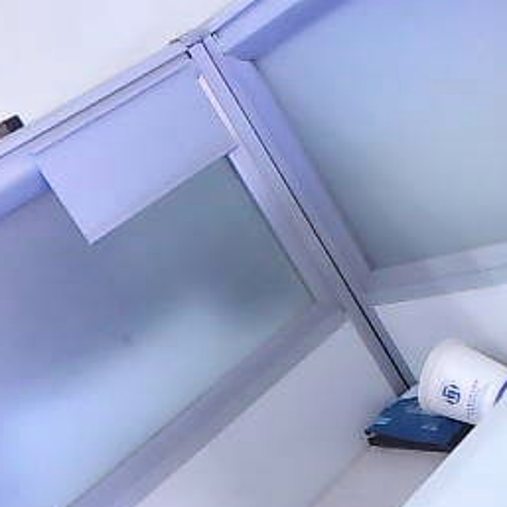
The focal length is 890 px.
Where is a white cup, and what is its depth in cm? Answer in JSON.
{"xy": [464, 387], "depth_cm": 80.6}
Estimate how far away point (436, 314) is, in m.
0.878
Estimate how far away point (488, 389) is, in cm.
79.4
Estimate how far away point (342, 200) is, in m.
0.892
